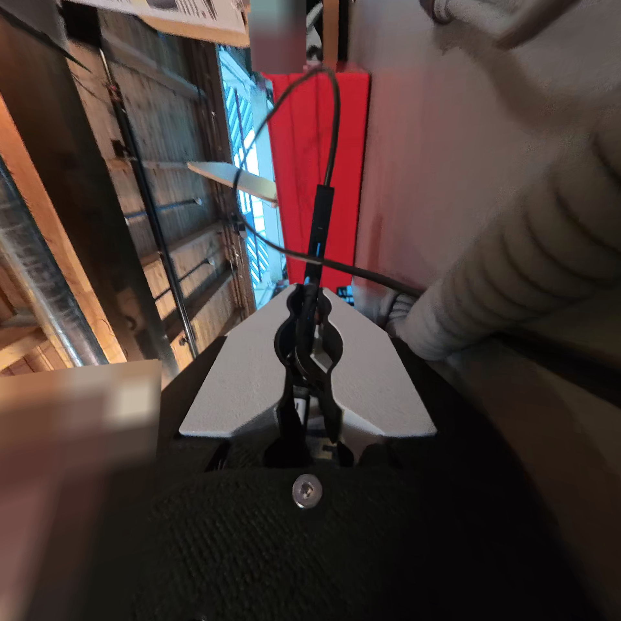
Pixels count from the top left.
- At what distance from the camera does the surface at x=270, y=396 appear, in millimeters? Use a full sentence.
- Measured from the camera, the surface at x=270, y=396 is 73 millimeters away.
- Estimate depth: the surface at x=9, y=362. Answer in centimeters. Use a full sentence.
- In this image, the depth of the surface at x=9, y=362 is roughly 195.5 centimeters.
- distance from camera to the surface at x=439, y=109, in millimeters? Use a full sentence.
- The distance from the camera to the surface at x=439, y=109 is 103 millimeters.
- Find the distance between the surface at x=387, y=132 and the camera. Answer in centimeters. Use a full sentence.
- The surface at x=387, y=132 has a depth from the camera of 19.0 centimeters.
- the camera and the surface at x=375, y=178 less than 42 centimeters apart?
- Yes
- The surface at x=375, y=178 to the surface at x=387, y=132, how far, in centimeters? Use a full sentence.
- The estimated distance from the surface at x=387, y=132 to the surface at x=375, y=178 is 4.8 centimeters.
